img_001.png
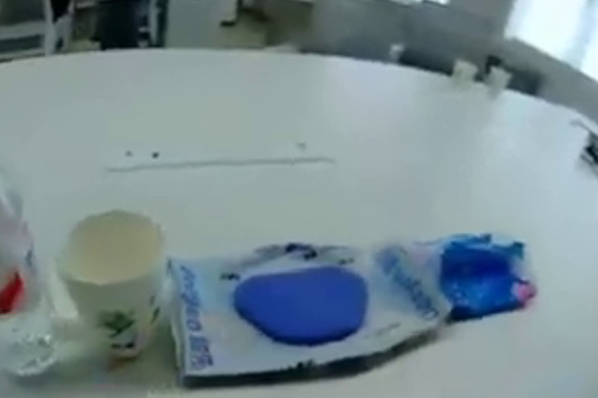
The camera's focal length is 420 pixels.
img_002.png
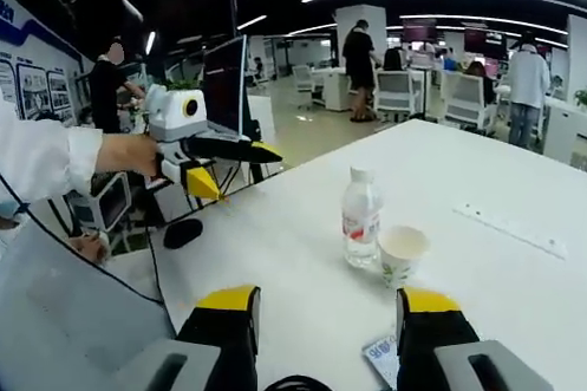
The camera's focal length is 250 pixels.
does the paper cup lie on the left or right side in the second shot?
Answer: Right.
